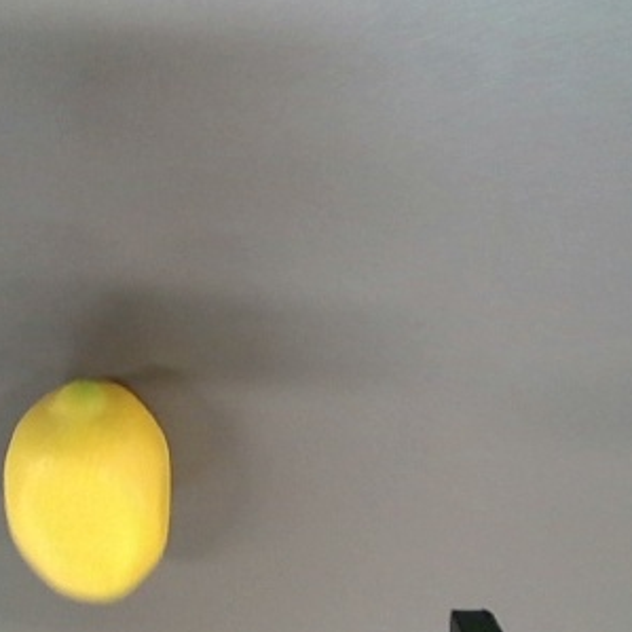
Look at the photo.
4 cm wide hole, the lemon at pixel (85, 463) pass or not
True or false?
False.
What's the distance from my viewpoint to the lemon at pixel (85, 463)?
Roughly 29.9 cm.
